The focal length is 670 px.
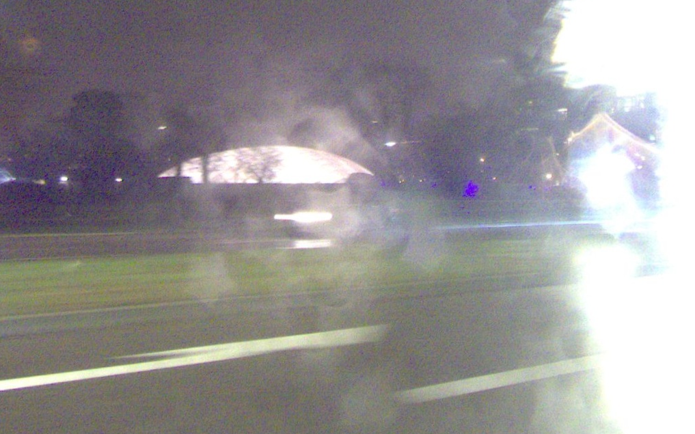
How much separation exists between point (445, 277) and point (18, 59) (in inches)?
609

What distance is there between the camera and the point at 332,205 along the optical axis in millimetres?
22601

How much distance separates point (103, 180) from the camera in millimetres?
65096

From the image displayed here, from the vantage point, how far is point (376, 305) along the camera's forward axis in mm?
8274

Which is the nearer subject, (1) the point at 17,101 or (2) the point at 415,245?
(2) the point at 415,245

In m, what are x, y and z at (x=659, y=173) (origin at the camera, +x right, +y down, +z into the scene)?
(25.27, -3.46, 57.82)

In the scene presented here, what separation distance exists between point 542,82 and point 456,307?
3005cm

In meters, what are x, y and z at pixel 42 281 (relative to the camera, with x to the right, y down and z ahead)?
(-3.56, 0.73, 7.59)

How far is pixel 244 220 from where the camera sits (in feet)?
90.3

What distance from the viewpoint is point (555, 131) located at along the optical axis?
3567cm

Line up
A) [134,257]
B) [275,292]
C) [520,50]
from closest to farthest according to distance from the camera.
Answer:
[275,292], [134,257], [520,50]

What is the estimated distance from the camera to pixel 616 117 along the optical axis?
36.3 m

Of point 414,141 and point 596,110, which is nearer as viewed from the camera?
point 414,141

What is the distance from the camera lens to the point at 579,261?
1135cm

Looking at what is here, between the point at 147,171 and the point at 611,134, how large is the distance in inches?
1870

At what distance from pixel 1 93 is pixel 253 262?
13.1 metres

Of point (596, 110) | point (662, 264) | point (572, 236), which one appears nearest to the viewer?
point (662, 264)

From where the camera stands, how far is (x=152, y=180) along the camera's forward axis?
68888 mm

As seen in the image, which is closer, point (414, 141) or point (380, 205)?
point (380, 205)

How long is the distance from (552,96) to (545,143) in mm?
2325

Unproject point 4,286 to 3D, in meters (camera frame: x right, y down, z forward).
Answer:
(-3.73, 0.73, 7.03)

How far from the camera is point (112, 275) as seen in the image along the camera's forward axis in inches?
324

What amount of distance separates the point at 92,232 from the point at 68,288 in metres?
13.5
